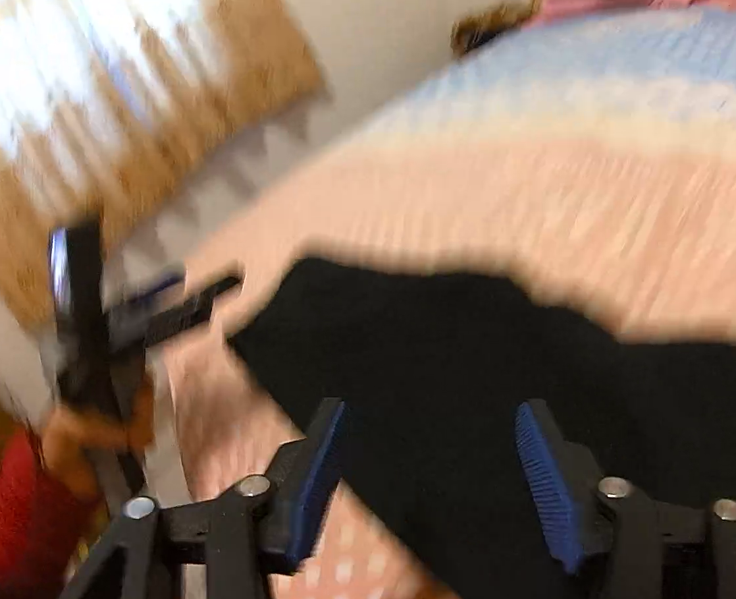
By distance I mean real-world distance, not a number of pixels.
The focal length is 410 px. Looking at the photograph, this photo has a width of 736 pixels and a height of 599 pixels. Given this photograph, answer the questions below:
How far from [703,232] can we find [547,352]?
13.5 cm

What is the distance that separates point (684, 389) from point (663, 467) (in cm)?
3.8

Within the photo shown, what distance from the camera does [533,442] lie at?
89mm

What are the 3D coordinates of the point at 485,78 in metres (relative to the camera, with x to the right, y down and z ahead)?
(0.207, -0.418, 0.657)

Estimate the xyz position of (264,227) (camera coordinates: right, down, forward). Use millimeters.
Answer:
(-152, -103, 572)

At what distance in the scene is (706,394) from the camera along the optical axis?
4.59 inches

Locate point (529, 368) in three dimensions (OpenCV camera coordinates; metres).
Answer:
(0.070, 0.030, 0.165)

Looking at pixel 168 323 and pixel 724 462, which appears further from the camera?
pixel 168 323

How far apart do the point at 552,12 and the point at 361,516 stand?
1468 millimetres

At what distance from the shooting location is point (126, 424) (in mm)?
238

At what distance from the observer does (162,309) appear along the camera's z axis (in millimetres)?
245

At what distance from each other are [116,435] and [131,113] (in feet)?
4.570

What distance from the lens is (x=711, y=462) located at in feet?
0.310

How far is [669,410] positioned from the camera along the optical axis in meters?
0.121

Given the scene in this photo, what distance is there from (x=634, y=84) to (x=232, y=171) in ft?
4.712

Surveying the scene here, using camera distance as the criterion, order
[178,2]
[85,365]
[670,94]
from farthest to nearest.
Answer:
[178,2] → [670,94] → [85,365]

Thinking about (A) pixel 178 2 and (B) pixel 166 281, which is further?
(A) pixel 178 2

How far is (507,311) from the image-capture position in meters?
0.192

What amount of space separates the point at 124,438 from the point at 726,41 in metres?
0.913

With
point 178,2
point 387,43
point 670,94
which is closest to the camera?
point 670,94

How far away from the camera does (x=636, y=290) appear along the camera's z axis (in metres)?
0.183

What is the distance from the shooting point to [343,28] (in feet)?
5.014

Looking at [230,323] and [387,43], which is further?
[387,43]
